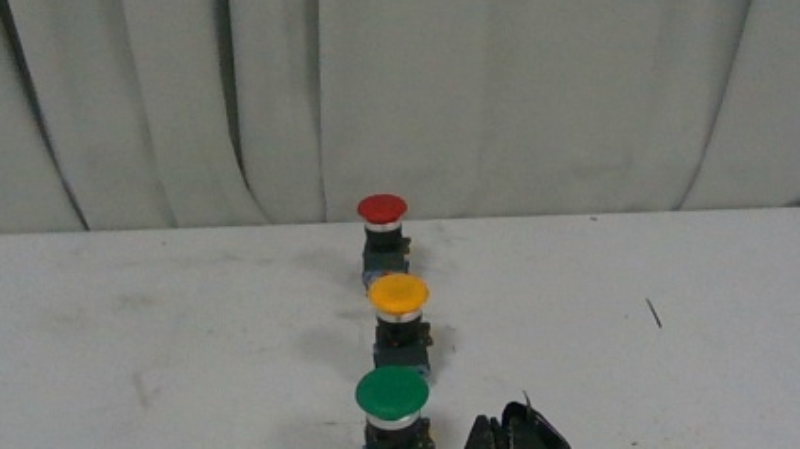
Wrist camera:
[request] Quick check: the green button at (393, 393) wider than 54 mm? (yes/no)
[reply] no
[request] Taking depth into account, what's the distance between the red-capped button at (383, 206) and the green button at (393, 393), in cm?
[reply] approx. 21.0 cm
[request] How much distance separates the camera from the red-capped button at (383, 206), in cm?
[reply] approx. 57.3 cm
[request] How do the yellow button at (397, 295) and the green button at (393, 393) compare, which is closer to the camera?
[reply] the green button
